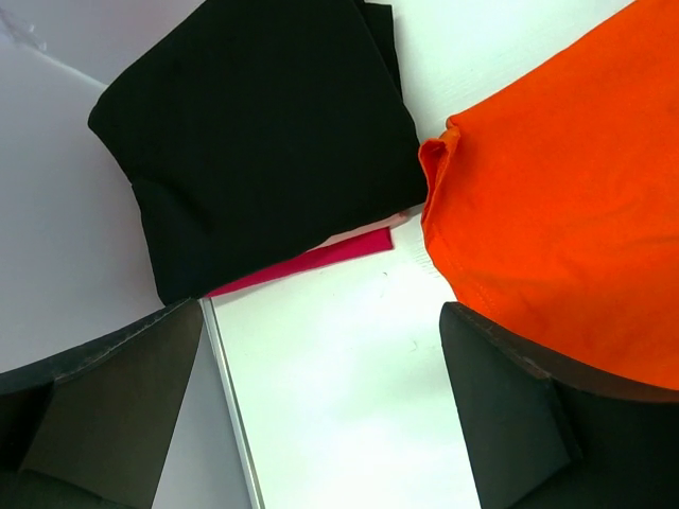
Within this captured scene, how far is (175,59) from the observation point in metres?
0.35

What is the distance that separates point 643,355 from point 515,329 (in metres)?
0.08

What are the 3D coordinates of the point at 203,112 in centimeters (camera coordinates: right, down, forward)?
(-11.4, -12.8, 35.5)

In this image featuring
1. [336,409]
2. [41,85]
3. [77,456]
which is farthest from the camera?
[41,85]

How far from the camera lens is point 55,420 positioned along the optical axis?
0.236 ft

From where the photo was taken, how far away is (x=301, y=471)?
386 mm

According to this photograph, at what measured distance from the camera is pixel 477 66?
1.087ft

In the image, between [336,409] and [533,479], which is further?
[336,409]

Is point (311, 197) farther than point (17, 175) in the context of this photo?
No

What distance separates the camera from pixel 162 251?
37.4cm

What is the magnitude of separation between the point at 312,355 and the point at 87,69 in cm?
42.6

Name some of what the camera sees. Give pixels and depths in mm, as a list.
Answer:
- folded black t-shirt (255,138): 340 mm

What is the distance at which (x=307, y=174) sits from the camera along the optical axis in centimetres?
32.7

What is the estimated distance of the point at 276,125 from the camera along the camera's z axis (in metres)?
0.33

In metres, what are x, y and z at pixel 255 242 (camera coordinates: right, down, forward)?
(-0.066, -0.016, 0.341)

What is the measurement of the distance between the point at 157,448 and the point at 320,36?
300mm

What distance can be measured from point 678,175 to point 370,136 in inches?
8.05

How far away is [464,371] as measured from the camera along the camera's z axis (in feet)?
0.40
